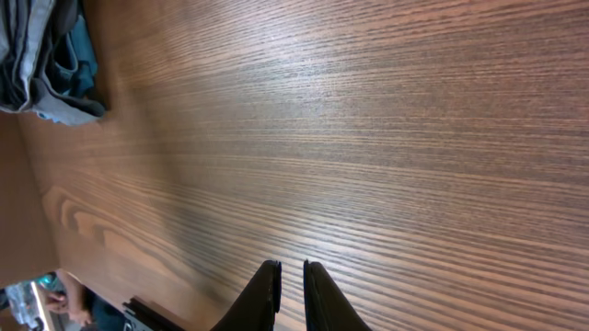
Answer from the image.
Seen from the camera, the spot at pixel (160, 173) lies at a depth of 37.4 centimeters.
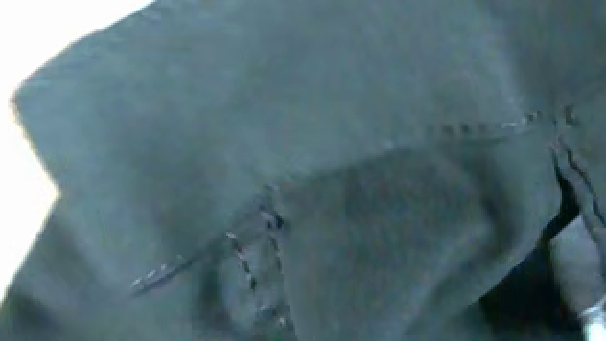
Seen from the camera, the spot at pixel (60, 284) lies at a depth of 17.7 centimeters.
